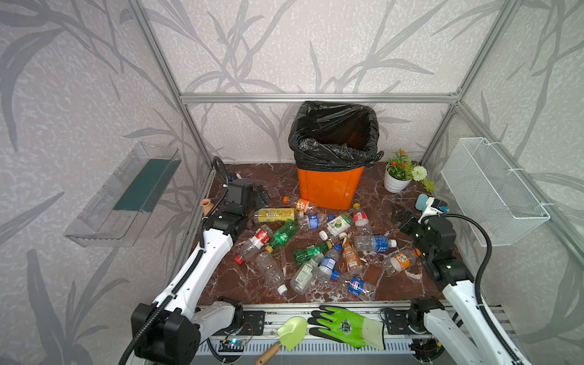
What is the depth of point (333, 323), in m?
0.733
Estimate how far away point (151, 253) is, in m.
0.820
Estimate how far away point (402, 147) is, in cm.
120.1
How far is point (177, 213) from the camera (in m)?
0.988
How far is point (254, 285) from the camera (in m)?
0.830
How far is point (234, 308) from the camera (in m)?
0.645
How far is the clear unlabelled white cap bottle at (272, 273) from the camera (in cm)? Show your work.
Real size ≈ 17.4 cm
Edges: (260, 252), (284, 294)
Size in pixels = √((284 − 260)² + (294 − 252)²) = 48 px
Focal length ≈ 220 px
Depth = focal length × real size / size in pixels = 220 × 17.4 / 48 = 79.7 cm
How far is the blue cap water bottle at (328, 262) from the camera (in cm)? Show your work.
Real size ≈ 16.1 cm
Edges: (319, 281), (337, 244)
Size in pixels = √((337 − 319)² + (281 − 244)²) = 41 px
Depth = focal length × real size / size in pixels = 220 × 16.1 / 41 = 86.4 cm
